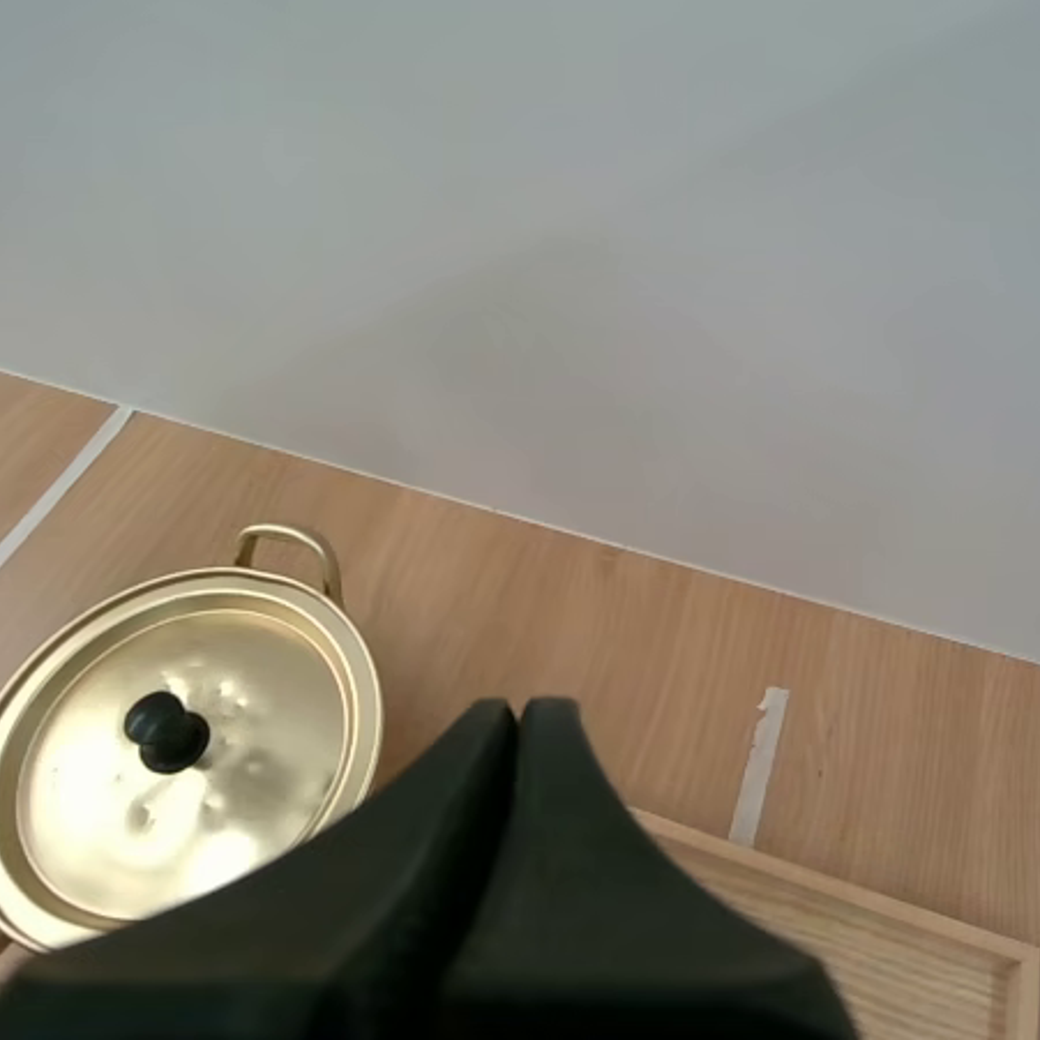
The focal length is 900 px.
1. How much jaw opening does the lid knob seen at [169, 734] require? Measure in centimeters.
Something like 3.4 cm.
